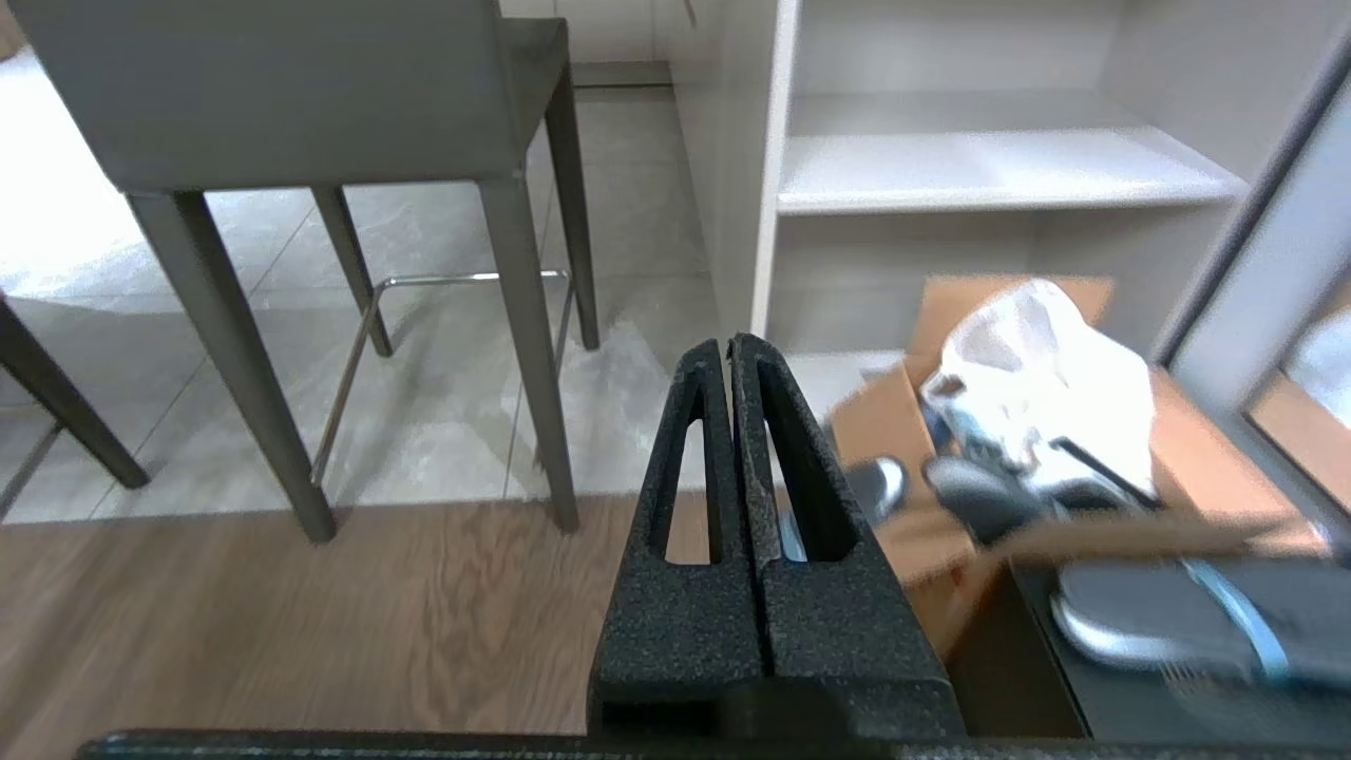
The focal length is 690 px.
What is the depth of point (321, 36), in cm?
52.8
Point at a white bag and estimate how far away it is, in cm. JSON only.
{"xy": [1034, 383], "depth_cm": 79.4}
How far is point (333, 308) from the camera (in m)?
1.362
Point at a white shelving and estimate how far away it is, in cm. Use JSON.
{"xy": [1020, 149], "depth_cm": 82.8}
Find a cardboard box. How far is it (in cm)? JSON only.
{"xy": [945, 568], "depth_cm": 73.5}
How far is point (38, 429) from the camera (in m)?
1.103
